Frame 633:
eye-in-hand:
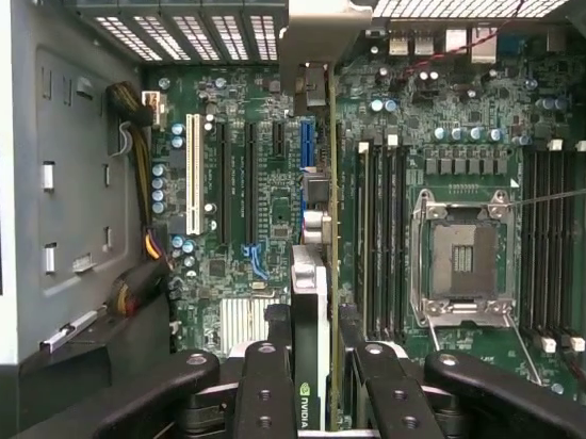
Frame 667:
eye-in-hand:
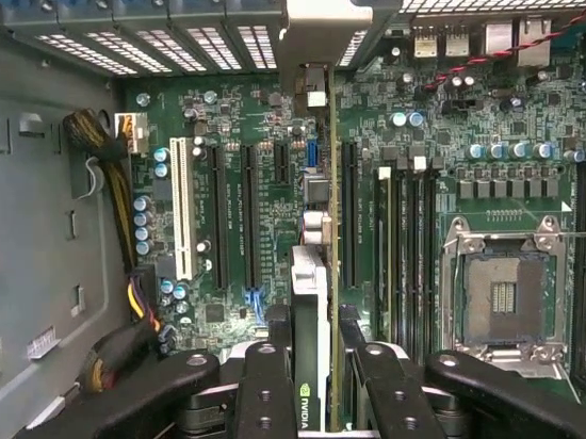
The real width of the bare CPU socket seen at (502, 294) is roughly 0.050m.
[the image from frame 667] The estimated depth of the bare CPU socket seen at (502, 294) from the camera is 0.262m.
